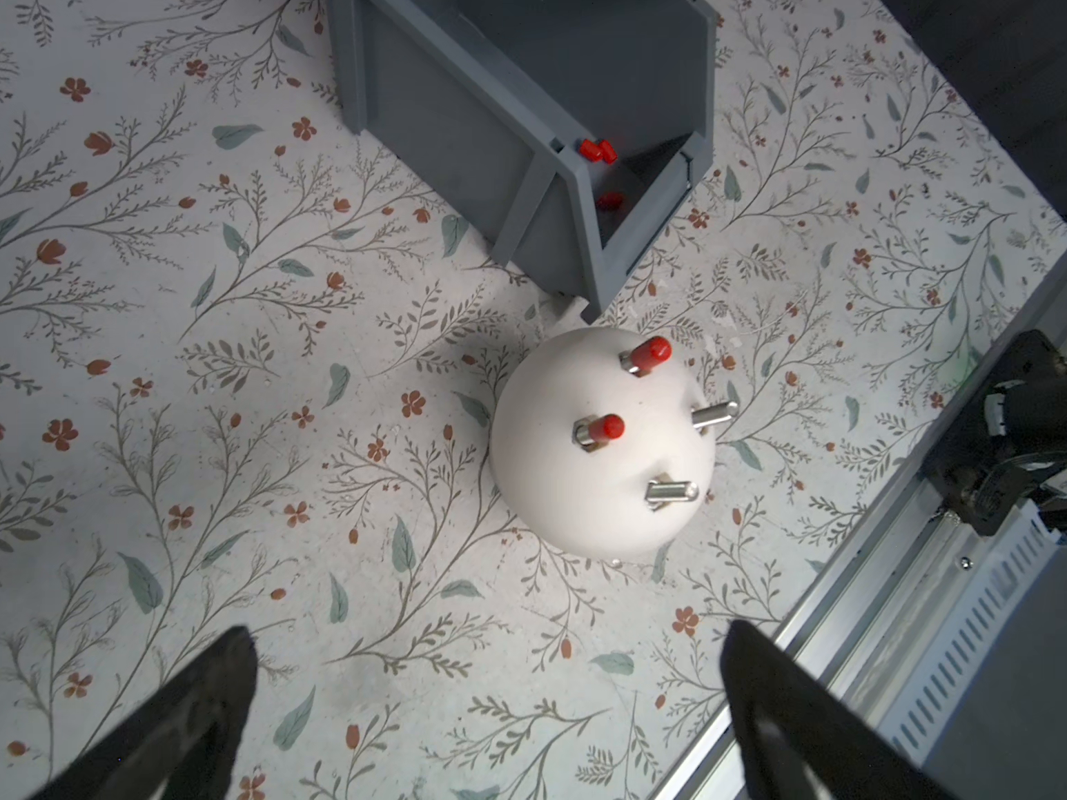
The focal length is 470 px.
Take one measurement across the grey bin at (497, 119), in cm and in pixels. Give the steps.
Actual span ≈ 22.7 cm
Edge pixels: (388, 147), (711, 147)
Apparent span = 711 - 388 = 323 px
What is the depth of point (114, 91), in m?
0.311
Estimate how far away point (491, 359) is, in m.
0.325
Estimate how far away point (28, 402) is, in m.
0.263
